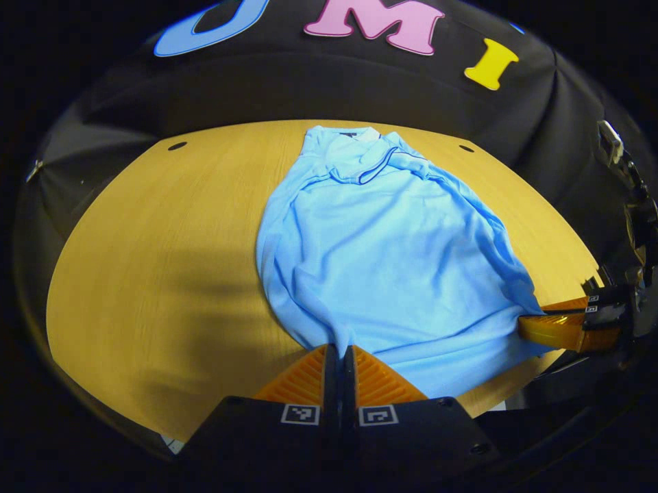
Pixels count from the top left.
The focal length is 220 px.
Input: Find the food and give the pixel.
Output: I can't see the food here.
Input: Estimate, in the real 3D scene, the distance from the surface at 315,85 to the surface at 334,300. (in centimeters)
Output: 58.4 centimetres
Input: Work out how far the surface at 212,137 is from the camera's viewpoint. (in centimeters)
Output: 43.3 centimetres
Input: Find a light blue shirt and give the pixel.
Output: 378,260
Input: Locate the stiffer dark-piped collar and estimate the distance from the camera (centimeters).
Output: 378,164, 31.8 centimetres
